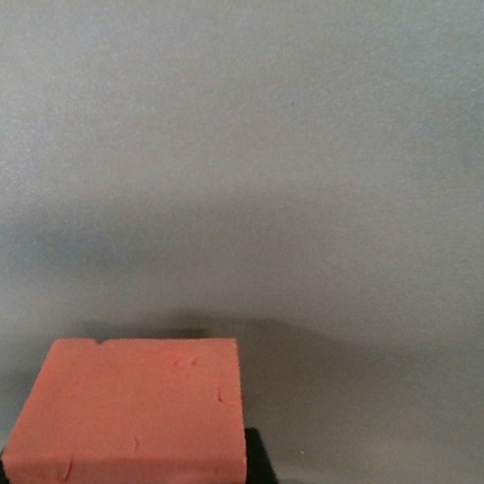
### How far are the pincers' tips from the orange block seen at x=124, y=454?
Estimated at 34 mm.

